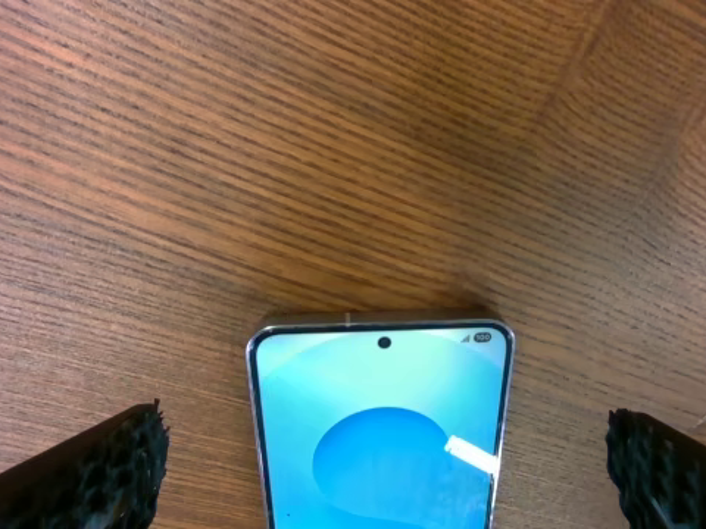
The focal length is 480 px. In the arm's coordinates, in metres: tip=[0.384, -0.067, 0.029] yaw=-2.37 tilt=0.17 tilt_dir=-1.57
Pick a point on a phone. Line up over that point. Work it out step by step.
Phone: pixel (377, 387)
Where the gripper would land: (378, 356)
Error right in the picture ≈ -0.001 m
Error up in the picture ≈ -0.009 m
Picture right, in the arm's axes = (cos(yaw), sin(yaw)) = (cos(-2.37), sin(-2.37)) = (-0.717, -0.697)
Picture up, in the arm's axes = (-sin(yaw), cos(yaw)) = (0.697, -0.717)
Move = error right · picture right + error up · picture up = -0.001 · (-0.717, -0.697) + (-0.009) · (0.697, -0.717) = (-0.006, 0.007) m
New position = tip + move = (0.384, -0.067) + (-0.006, 0.007) = (0.378, -0.060) m
Distance to move = √((-0.006)² + 0.007²) = 0.009 m
Already lined up (within 0.02 m)? 0.009 < 0.02, so yes
